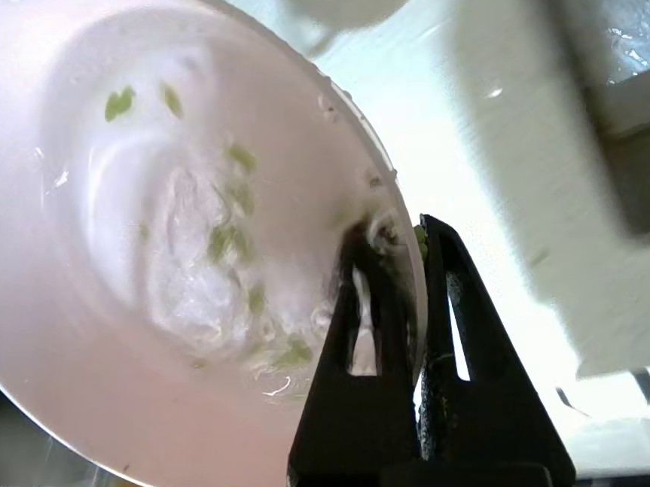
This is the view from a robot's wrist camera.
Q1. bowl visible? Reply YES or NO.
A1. YES.

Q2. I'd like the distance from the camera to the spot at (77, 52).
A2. 14.5 cm.

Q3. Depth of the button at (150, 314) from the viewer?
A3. I can't spot any button.

